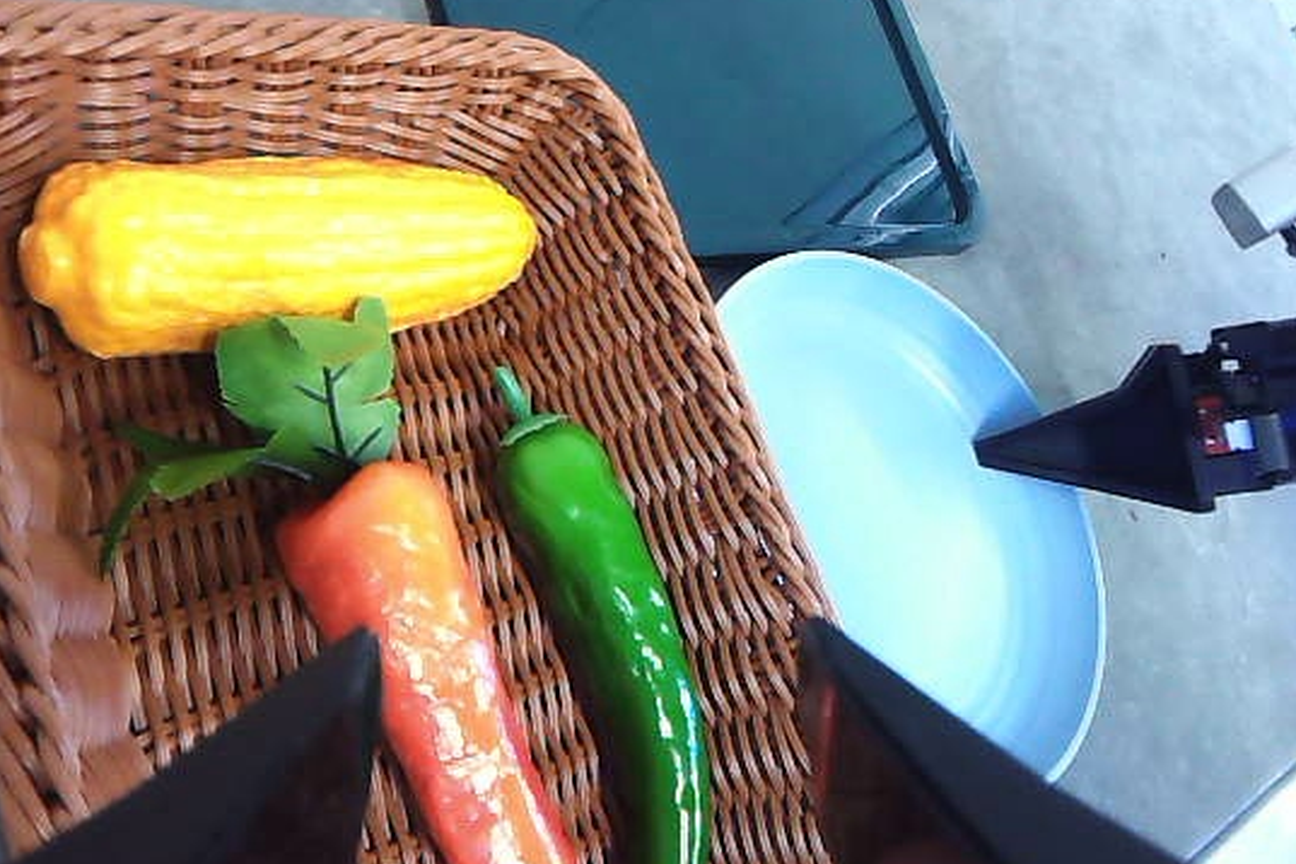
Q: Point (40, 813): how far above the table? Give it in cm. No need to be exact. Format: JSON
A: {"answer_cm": 6}
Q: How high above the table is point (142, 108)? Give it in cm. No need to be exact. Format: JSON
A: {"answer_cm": 4}
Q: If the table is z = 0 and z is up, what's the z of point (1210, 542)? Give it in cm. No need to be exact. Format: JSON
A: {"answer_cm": 0}
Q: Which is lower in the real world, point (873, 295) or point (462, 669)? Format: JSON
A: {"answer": "point (873, 295)"}
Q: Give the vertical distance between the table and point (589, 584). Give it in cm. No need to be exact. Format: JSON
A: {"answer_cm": 4}
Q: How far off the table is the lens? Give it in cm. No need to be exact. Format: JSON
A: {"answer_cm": 28}
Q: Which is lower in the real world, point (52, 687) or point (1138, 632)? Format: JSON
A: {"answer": "point (1138, 632)"}
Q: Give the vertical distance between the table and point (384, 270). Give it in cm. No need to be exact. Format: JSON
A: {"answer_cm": 5}
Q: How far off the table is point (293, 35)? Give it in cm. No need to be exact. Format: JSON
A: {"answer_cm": 6}
